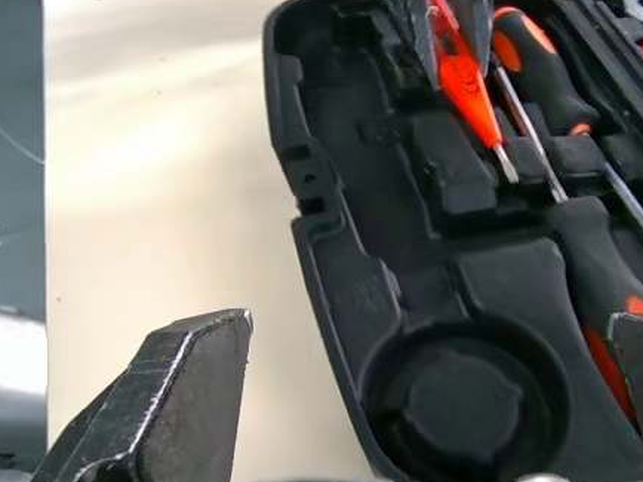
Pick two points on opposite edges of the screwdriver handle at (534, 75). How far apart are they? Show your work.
Actual span ≈ 2.1 cm
Edge pixels: (517, 87), (560, 58)
Span in pixels = √((560 - 517)² + (87 - 58)²) = 52 px
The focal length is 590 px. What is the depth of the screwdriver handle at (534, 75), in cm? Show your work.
Depth = focal length × actual span / span in pixels = 590 × 2.1 / 52 = 23.8 cm
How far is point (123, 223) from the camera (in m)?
0.23
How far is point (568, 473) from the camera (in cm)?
15.3
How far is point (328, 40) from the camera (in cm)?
25.7
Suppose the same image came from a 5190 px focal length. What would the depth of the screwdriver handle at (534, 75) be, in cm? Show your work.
Depth = focal length × actual span / span in pixels = 5190 × 2.1 / 52 = 209.6 cm
